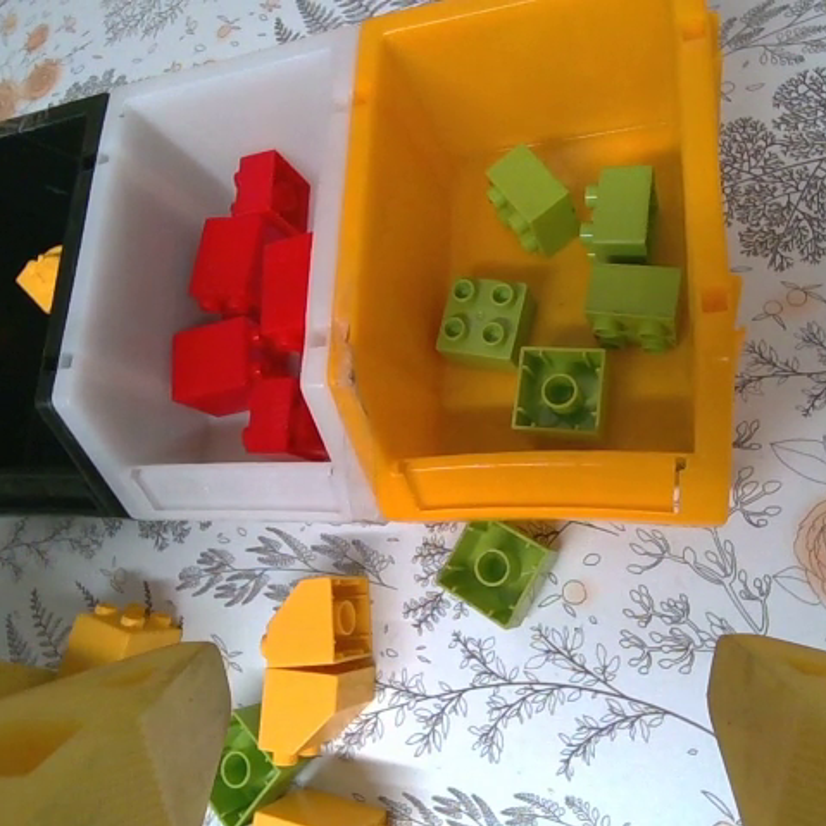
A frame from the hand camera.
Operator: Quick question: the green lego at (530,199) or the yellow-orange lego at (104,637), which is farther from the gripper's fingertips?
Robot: yellow-orange lego
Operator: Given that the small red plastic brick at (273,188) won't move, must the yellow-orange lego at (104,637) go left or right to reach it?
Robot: right
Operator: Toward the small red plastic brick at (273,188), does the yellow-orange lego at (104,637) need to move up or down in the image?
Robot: up
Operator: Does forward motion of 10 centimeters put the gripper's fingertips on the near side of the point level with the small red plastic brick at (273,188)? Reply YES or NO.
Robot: YES
